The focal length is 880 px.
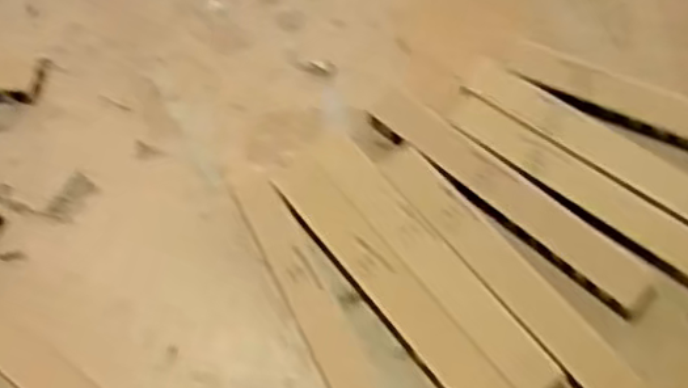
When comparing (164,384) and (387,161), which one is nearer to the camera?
(164,384)

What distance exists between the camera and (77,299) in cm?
52.1

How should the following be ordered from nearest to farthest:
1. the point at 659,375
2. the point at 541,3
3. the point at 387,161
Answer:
1. the point at 659,375
2. the point at 387,161
3. the point at 541,3

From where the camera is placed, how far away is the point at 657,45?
1.946 ft

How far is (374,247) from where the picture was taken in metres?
0.522

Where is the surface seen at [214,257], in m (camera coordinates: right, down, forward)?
(-0.078, 0.038, 0.527)

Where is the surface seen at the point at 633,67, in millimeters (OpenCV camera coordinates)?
(191, -84, 583)

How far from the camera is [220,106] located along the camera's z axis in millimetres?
582

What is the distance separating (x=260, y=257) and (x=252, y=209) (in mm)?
32

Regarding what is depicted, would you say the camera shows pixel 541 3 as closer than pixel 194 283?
No

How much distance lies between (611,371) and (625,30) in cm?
23.7

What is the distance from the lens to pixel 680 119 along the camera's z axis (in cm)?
56.3

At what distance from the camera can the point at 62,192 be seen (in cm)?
55.7

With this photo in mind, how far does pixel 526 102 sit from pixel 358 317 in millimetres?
177

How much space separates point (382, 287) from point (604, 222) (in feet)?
0.459

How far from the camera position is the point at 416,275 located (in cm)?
51.4

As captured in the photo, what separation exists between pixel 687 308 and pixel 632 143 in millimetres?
107

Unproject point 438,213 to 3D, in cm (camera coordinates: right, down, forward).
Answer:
(5.6, 1.1, 52.8)

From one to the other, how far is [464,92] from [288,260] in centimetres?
16.0

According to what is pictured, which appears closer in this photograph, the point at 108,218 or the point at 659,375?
the point at 659,375

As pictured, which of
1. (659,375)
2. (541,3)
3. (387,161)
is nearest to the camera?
(659,375)

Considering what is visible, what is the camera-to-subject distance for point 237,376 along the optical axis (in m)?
0.502

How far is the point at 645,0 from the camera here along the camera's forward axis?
0.609 metres
